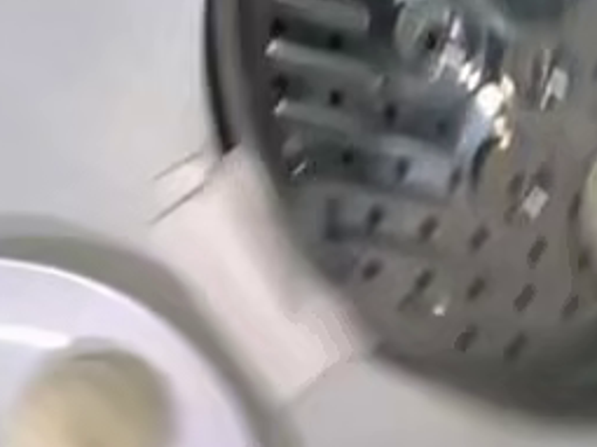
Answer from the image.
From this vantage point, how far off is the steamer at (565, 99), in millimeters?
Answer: 352 mm
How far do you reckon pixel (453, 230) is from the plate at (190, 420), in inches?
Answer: 7.8 in
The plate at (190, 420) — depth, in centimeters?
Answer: 44.4 cm
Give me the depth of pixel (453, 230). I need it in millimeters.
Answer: 342 mm
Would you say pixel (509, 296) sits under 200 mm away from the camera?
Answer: no
